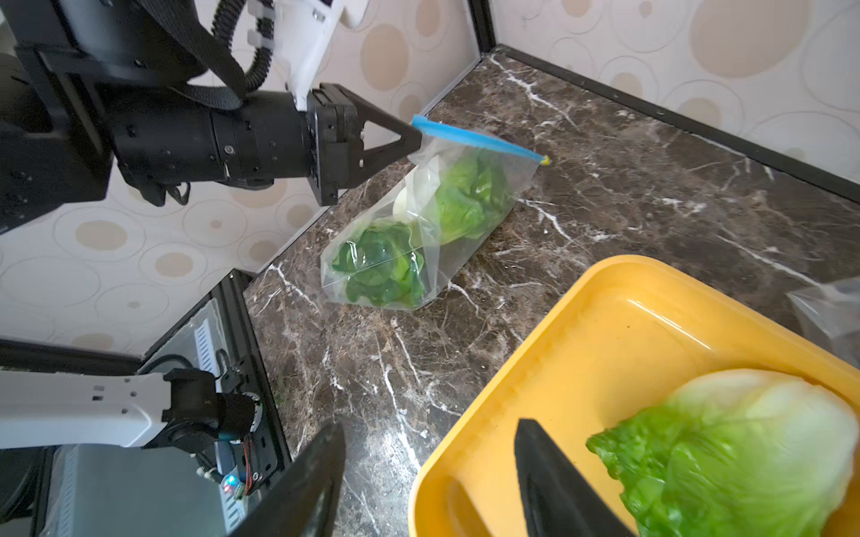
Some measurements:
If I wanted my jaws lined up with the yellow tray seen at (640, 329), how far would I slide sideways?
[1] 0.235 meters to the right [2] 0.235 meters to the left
[1] 0.235 meters to the right
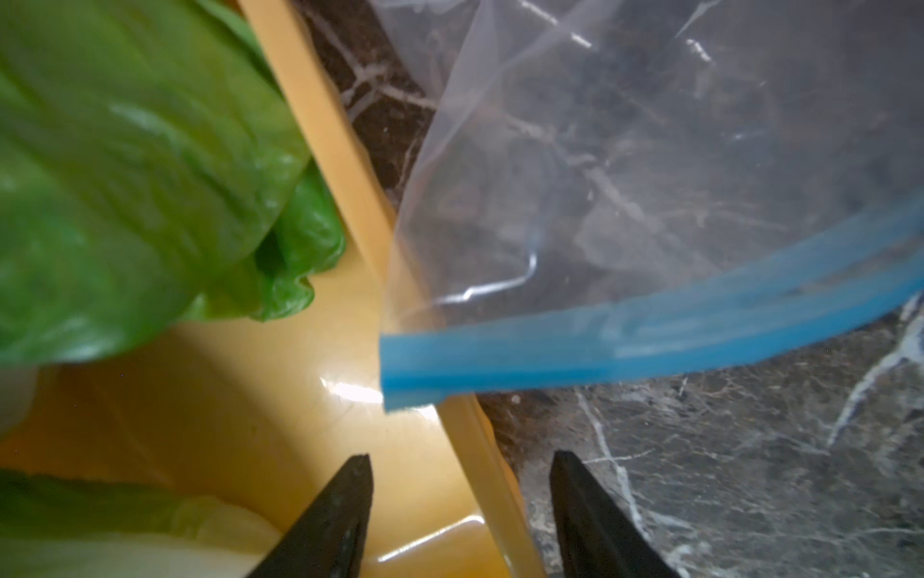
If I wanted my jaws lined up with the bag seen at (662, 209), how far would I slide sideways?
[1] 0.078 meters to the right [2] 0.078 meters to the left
[1] 0.078 meters to the right
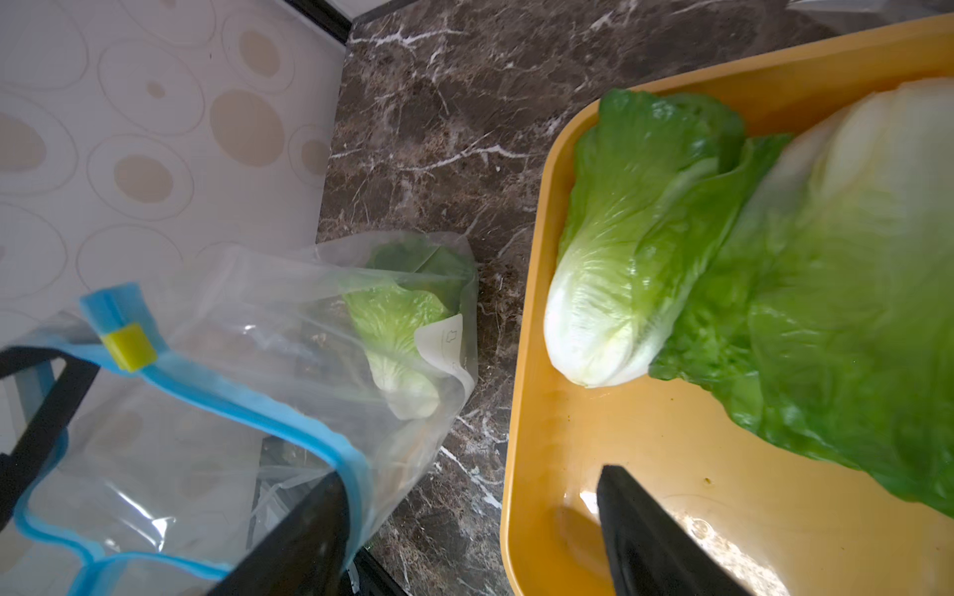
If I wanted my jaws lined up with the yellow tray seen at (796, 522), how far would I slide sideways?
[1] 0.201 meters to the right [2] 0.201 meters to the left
[1] 0.201 meters to the right
